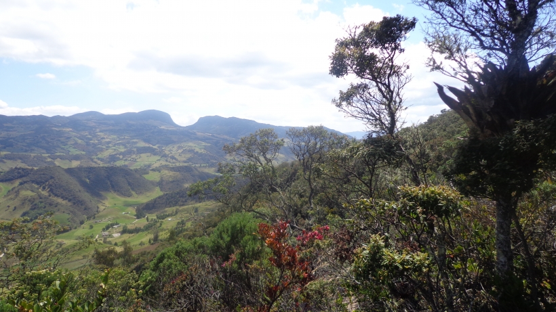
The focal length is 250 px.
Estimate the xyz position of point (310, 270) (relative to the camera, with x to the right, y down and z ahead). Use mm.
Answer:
(1014, 3534, 7574)

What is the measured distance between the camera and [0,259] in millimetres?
14477

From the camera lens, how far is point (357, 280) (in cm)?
425

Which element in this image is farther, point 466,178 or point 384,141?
point 384,141

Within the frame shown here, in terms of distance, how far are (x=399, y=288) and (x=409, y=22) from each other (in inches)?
342

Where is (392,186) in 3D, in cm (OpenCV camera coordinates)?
(437, 116, 934)

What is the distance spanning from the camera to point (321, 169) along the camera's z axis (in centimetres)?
1180

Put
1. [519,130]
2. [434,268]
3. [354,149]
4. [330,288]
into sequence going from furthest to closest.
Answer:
[354,149], [330,288], [434,268], [519,130]

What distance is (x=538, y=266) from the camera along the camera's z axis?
182 inches

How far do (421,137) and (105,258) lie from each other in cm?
3554

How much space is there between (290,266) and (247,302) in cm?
239

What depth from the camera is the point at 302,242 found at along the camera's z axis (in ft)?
26.9

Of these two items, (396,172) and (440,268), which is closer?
(440,268)

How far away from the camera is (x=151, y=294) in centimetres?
1217

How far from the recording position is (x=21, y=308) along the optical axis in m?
2.17

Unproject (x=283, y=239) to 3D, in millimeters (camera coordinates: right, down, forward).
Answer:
(125, 2046, 6023)

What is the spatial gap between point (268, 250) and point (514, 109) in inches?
290

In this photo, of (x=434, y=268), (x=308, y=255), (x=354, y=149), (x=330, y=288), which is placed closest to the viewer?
(x=434, y=268)

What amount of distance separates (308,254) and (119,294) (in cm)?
921

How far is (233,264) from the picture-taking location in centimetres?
824

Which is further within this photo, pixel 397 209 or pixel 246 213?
pixel 246 213

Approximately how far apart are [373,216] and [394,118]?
5728mm

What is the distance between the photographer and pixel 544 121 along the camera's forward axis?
11.3ft
